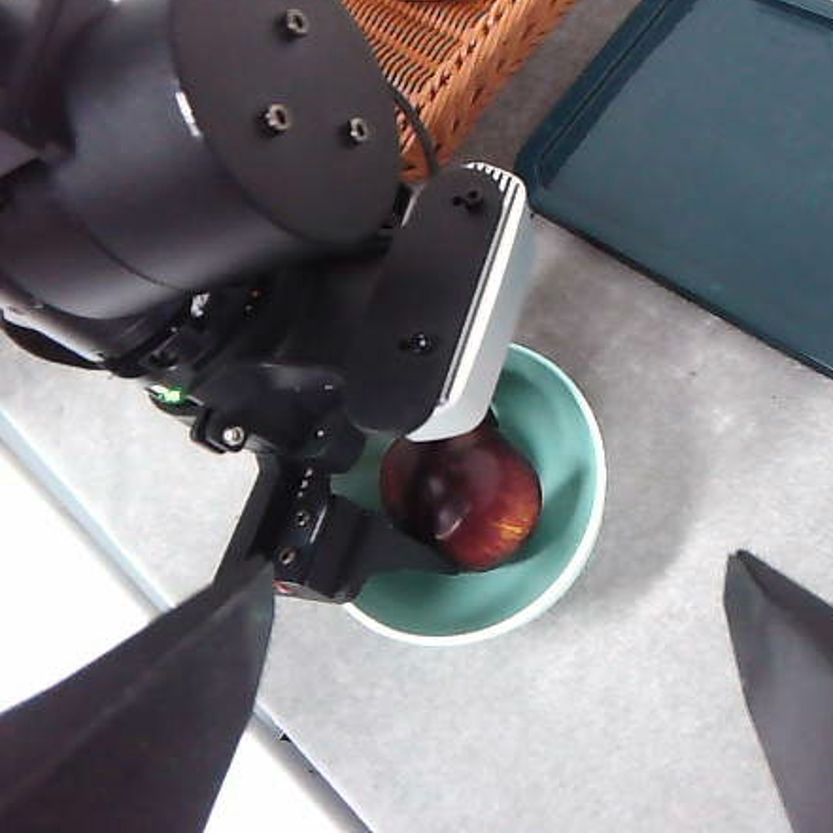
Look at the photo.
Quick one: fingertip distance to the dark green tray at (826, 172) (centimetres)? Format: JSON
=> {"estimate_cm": 32}
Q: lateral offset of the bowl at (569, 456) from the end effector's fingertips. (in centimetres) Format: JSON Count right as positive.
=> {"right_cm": 3}
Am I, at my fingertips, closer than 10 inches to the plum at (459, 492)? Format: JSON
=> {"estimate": true}
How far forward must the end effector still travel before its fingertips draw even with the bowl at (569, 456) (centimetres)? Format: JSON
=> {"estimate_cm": 20}
